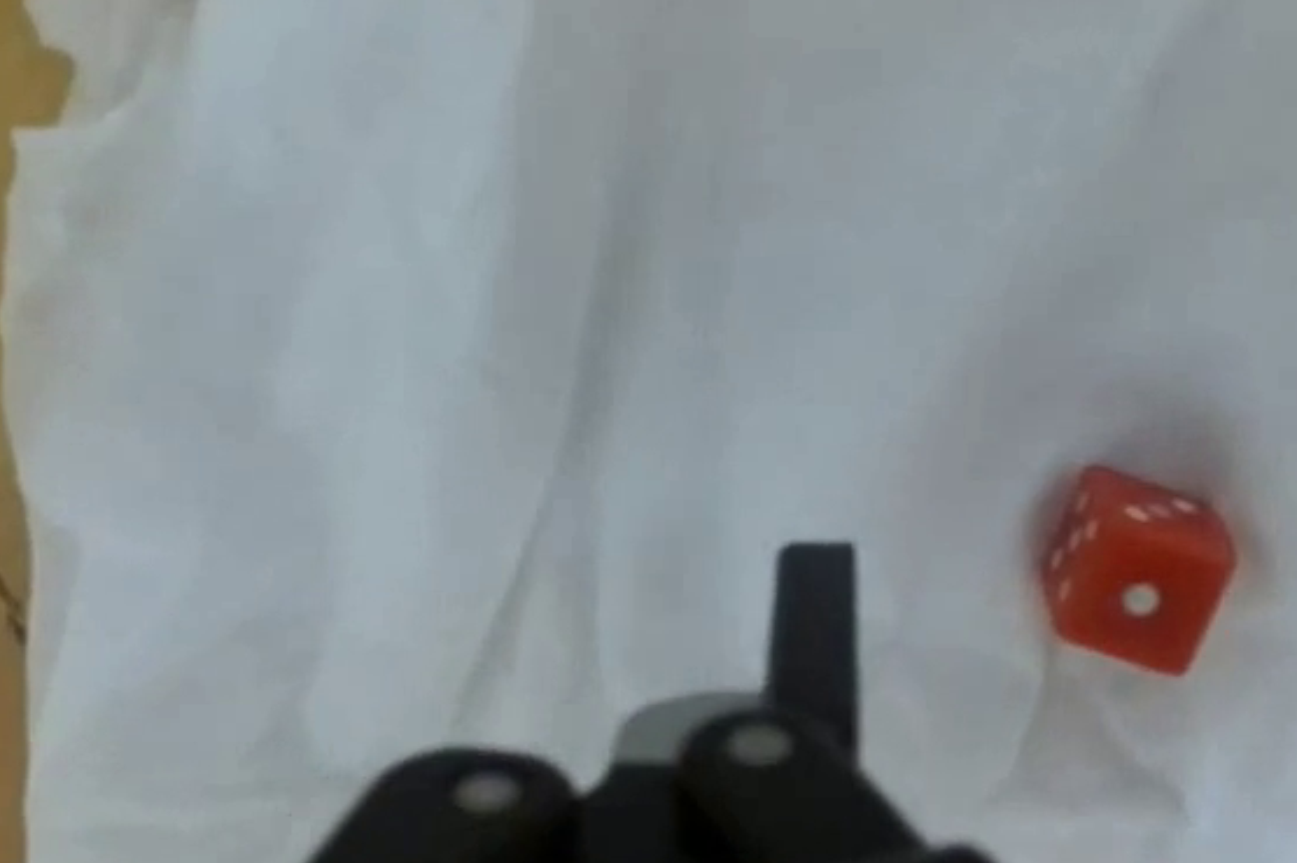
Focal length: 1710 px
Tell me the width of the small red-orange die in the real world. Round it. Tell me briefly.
2 cm, roughly.

